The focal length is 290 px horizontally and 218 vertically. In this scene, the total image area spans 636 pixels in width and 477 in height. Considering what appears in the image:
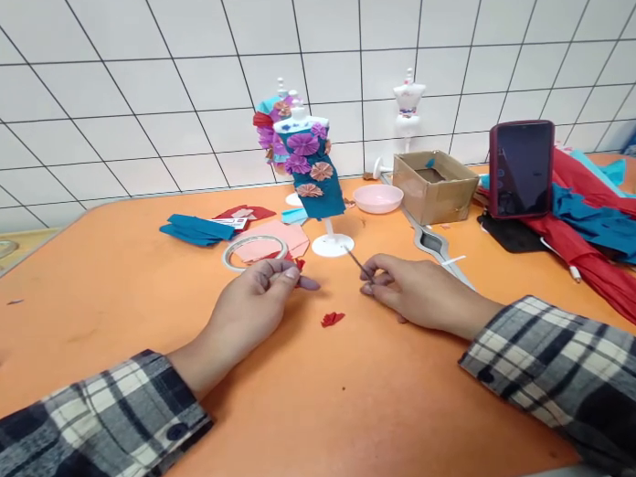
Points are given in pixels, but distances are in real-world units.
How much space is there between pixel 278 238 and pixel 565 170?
47.8cm

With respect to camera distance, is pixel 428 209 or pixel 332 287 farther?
pixel 428 209

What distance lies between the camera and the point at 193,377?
0.24 m

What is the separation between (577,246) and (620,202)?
0.473 feet

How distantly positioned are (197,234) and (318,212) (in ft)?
0.70

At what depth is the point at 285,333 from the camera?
12.52 inches

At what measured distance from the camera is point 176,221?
0.47 metres

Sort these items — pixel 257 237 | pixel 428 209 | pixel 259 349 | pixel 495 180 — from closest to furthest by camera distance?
1. pixel 259 349
2. pixel 495 180
3. pixel 428 209
4. pixel 257 237

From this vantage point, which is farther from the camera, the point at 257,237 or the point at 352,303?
the point at 257,237

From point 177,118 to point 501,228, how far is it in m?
0.60

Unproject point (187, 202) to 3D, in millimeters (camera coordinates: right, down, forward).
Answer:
(-259, -98, 605)

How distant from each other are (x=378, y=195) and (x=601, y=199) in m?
0.33

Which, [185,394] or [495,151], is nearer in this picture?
[185,394]

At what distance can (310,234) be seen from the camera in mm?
459

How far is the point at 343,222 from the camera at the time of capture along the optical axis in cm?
47.8

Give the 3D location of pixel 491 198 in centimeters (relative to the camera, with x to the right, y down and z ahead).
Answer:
(24.3, -7.3, 36.6)

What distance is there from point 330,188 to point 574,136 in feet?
2.64

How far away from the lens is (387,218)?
47.2cm

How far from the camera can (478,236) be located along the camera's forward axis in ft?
1.34

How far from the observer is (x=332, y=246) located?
42.2 centimetres

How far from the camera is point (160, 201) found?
0.62 m

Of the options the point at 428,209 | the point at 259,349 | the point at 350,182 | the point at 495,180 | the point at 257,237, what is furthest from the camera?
the point at 350,182

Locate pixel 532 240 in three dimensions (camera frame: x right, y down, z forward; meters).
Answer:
(0.302, 0.004, 0.370)
